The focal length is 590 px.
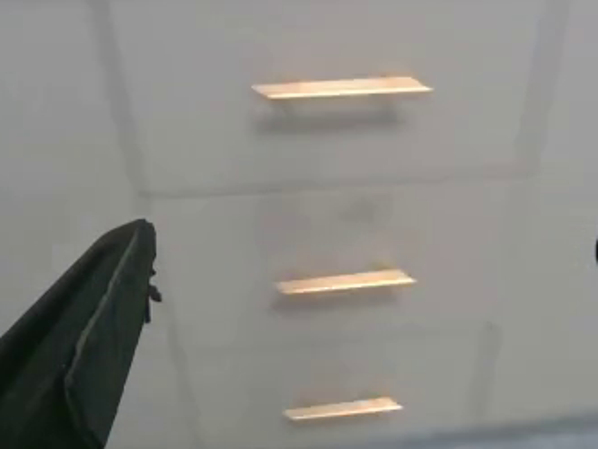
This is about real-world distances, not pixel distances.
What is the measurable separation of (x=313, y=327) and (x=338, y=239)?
0.139m

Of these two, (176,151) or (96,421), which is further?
(176,151)

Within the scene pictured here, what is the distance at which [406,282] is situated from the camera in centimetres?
70.3

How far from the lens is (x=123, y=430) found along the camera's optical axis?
836 mm

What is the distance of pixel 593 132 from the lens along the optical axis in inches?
24.35

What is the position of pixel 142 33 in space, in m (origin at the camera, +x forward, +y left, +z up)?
(0.520, 0.133, 0.163)

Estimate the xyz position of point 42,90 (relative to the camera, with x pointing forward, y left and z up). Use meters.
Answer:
(0.540, 0.226, 0.118)

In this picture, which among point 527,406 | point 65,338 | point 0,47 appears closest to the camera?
point 65,338

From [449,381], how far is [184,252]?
43.3cm

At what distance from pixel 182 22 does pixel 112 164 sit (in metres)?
0.157

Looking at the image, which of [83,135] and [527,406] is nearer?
[83,135]

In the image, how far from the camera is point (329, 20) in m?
0.526

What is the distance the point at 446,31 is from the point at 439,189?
170 millimetres

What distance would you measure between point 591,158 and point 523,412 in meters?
0.466

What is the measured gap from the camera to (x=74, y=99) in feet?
1.797

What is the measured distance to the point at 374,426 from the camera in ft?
3.020

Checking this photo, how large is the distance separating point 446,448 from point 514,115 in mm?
569

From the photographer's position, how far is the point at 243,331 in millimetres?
734

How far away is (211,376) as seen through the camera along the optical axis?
30.64 inches

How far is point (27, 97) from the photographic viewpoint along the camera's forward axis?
543 millimetres

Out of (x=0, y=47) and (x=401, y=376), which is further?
(x=401, y=376)

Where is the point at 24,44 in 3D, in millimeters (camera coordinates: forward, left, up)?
(517, 231, 151)

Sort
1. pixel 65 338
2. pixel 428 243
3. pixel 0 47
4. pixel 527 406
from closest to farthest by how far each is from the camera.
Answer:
pixel 65 338
pixel 0 47
pixel 428 243
pixel 527 406
